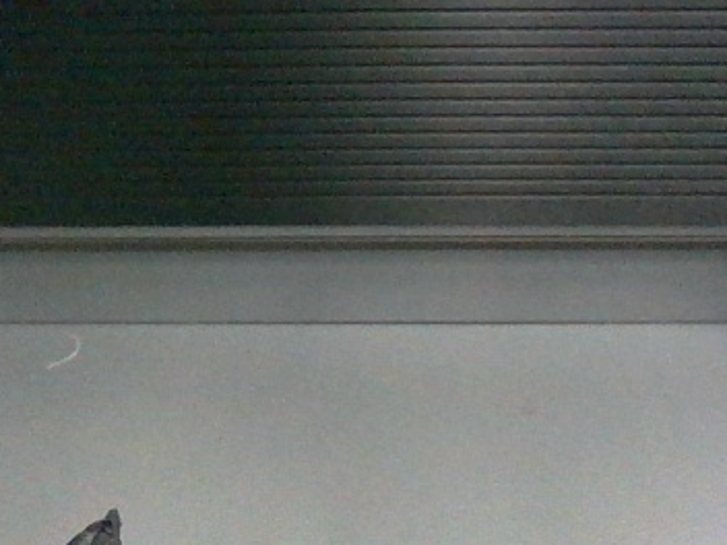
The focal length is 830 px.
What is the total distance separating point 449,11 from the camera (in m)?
1.089

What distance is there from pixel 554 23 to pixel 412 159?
0.253 metres

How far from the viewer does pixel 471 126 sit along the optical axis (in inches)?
45.10

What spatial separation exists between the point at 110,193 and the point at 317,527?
58.4 centimetres

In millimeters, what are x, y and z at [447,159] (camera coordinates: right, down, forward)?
(116, -154, 1165)

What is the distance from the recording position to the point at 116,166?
1.186 meters

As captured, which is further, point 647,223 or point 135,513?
point 647,223

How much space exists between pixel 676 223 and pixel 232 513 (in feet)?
2.423

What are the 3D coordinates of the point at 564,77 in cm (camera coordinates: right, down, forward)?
(26.6, -25.5, 111.5)

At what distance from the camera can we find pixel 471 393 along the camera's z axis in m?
1.155

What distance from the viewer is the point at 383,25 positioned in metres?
1.098

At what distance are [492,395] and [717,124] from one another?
47.6 centimetres

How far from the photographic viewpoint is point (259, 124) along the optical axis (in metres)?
1.154

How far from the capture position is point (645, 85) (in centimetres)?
111.6

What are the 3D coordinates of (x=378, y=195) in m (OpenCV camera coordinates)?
(0.022, -0.108, 1.188)

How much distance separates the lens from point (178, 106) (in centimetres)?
114.8

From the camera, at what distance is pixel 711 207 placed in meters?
1.177

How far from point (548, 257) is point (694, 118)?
11.08 inches

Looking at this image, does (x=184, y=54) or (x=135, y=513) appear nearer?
(x=135, y=513)

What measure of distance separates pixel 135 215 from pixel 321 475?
0.485m
